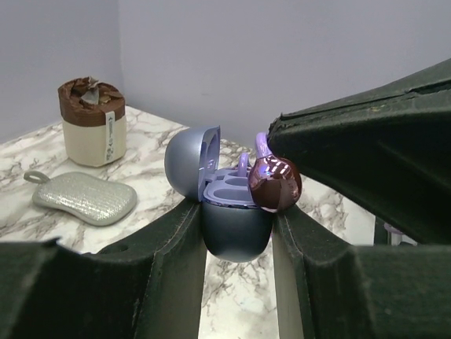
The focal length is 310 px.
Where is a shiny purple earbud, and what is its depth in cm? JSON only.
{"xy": [275, 182], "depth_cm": 10.2}
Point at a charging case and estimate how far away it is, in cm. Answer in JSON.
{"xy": [236, 228], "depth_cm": 10.7}
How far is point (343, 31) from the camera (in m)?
0.596
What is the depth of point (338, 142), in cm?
10.3
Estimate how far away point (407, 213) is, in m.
0.116
